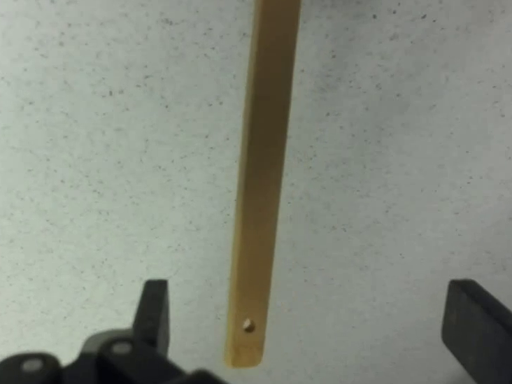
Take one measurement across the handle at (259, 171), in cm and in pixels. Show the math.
True size ≈ 1.4 cm
Edges: (239, 170), (282, 174)
Size in pixels = √((282 - 239)² + (174 - 170)²) = 43 px
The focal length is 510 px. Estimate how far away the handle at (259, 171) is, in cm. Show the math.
Depth = focal length · true size / size in pixels = 510 · 1.4 / 43 = 16.6 cm
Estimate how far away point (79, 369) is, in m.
0.116
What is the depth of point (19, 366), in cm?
10.7
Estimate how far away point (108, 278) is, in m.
0.380
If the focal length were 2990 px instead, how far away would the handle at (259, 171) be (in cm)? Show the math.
Depth = focal length · true size / size in pixels = 2990 · 1.4 / 43 = 97.3 cm
